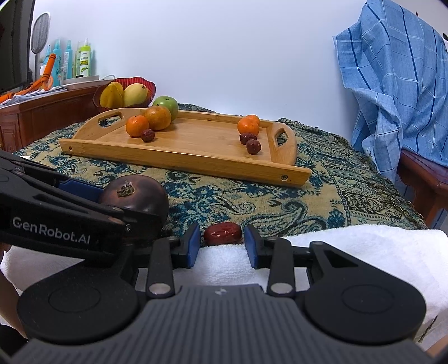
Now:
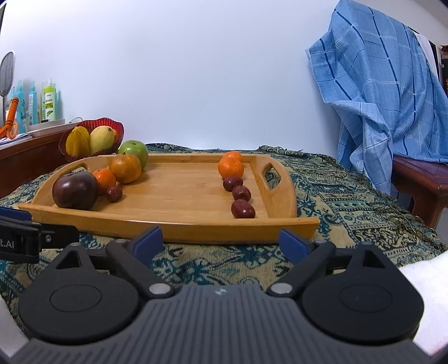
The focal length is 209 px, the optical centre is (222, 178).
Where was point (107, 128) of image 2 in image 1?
[141, 85]
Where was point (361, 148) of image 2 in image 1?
[373, 135]
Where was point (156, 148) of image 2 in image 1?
[184, 108]
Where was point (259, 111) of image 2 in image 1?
[283, 86]
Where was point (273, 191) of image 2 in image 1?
[280, 148]
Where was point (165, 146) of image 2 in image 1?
[193, 107]
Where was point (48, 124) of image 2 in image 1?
[83, 79]
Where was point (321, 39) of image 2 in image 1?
[349, 29]
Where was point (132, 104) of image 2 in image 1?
[165, 67]
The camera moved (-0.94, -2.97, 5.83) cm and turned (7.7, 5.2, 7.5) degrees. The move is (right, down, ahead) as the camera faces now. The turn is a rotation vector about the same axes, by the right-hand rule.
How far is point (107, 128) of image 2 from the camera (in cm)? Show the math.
Match in image 1: (141, 85)
Lens distortion: too large to triangulate
Depth by eye ~ 50.6 cm
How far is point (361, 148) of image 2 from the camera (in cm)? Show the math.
Match in image 1: (373, 135)
Lens distortion: too large to triangulate
Depth by eye ~ 58.2 cm
